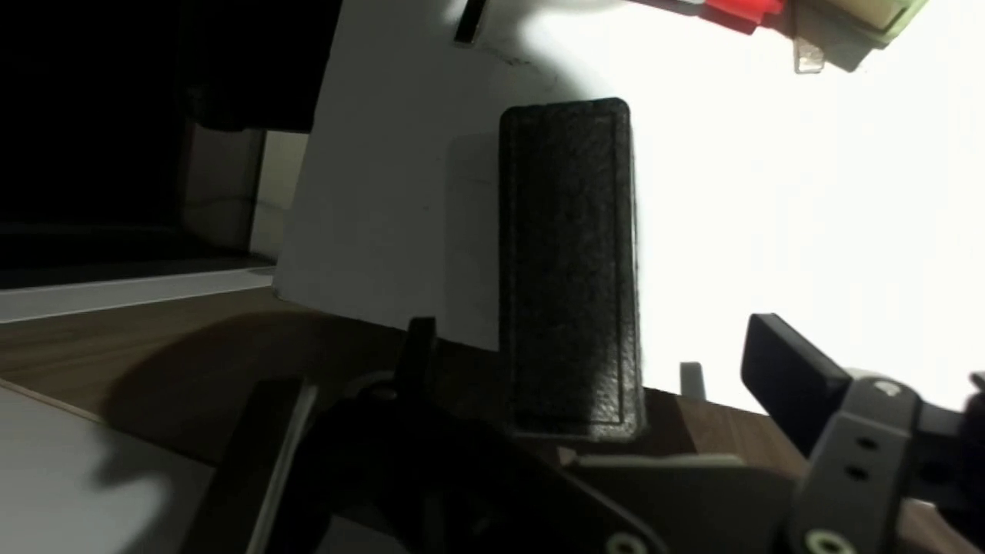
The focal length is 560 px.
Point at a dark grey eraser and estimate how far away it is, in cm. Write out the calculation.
Pixel: (569, 314)
Endpoints: (559, 104), (575, 437)
Size in the image = √((575 - 559)² + (437 - 104)²) = 333 px
Real size ≈ 12.6 cm
Depth = focal length × real size / size in the image = 560 × 12.6 / 333 = 21.2 cm
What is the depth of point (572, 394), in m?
0.208
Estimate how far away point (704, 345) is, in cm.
22.5
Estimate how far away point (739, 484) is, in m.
0.087
